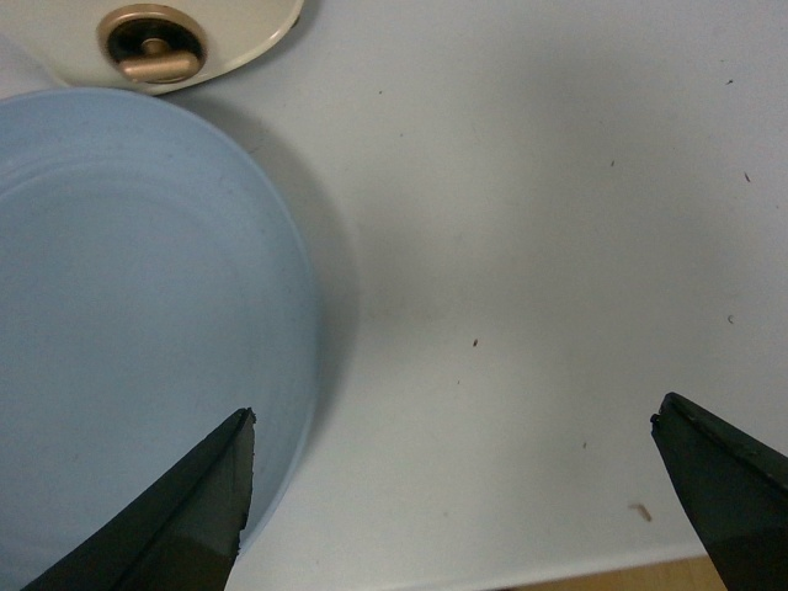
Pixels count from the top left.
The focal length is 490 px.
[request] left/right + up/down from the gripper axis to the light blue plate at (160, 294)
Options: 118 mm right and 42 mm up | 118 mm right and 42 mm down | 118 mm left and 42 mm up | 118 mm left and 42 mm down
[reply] 118 mm left and 42 mm down
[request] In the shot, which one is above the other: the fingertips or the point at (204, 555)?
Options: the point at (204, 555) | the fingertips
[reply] the fingertips
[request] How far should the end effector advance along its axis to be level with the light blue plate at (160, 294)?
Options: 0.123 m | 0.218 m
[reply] 0.123 m
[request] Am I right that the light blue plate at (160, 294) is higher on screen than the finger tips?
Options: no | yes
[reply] yes
